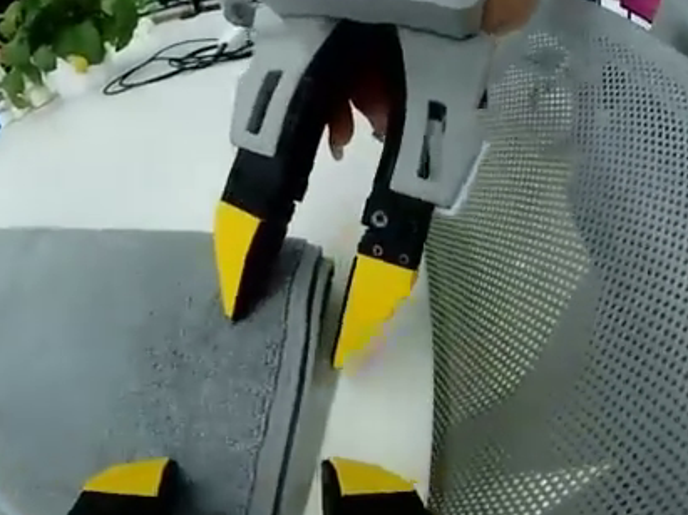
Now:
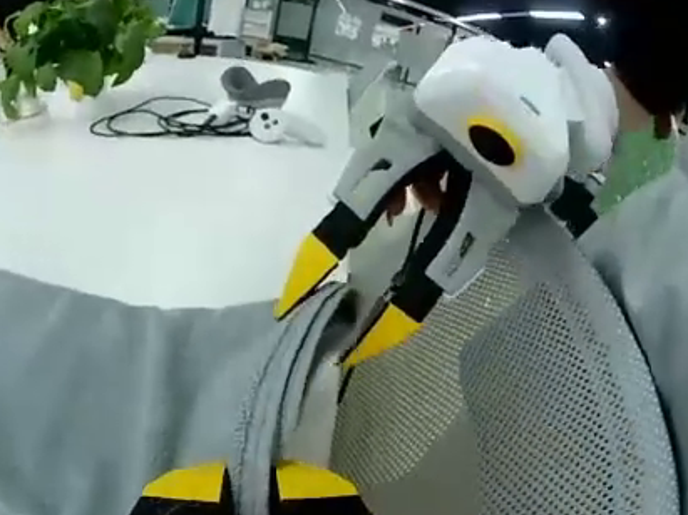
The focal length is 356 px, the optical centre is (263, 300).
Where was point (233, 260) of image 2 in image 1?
hidden
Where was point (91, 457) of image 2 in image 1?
[111, 379]
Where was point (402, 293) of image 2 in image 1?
moved
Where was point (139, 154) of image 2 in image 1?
[155, 94]
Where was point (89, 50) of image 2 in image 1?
[79, 23]
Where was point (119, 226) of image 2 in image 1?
[141, 152]
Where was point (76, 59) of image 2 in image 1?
[68, 34]
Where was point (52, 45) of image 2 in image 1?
[41, 31]
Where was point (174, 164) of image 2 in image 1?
[193, 91]
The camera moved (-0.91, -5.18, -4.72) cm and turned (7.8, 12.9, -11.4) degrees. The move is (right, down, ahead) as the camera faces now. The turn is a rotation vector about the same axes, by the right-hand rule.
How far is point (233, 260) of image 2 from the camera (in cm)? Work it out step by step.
Same point in image 1: hidden, so can't triangulate
Estimated depth ≈ 33.2 cm
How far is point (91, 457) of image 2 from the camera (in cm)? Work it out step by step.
Same point in image 1: (111, 379)
Lens distortion: too large to triangulate
Estimated depth ≈ 17.0 cm
